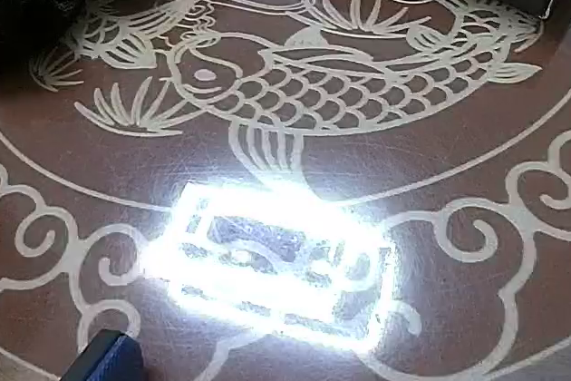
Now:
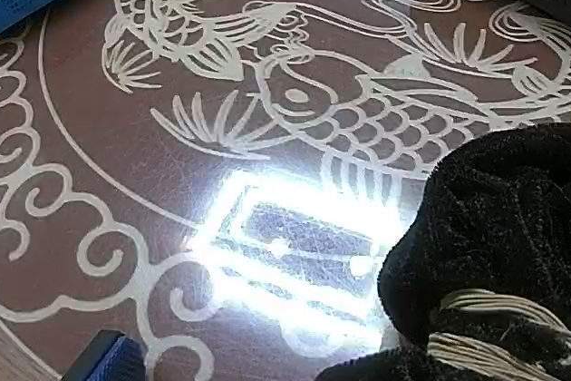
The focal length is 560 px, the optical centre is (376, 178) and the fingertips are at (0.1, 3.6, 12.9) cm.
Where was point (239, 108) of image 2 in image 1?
[153, 92]
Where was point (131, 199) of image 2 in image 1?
[60, 184]
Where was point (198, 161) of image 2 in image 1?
[117, 143]
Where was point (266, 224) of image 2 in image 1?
[181, 192]
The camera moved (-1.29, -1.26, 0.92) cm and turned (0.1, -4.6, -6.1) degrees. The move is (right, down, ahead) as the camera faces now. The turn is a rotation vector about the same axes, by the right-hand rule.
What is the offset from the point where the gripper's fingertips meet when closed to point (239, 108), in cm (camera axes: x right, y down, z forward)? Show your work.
Match in image 1: (153, 92)
Lens distortion: too large to triangulate
Depth by eye: about 15.7 cm
Right of the camera = (x - centre x) * depth / focal length = (239 - 376) * 15.7 / 560 = -3.8 cm
Down from the camera = (y - centre y) * depth / focal length = (108 - 178) * 15.7 / 560 = -2.0 cm
Offset = (right, down, depth) - fingertips = (-3.8, -2.0, 15.7) - (0.1, 3.6, 12.9) = (-3.9, -5.6, 2.8) cm
Is that point where the fingertips would close? no
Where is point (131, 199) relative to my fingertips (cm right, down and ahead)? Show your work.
Match in image 1: (60, 184)
Lens distortion: too large to triangulate
Depth by eye: about 13.9 cm
Right of the camera: about -6.5 cm
Down from the camera: about 0.6 cm
Offset = (right, down, depth) - fingertips = (-6.5, 0.6, 13.9) - (0.1, 3.6, 12.9) = (-6.6, -3.0, 1.0) cm
Is that point where the fingertips would close? no
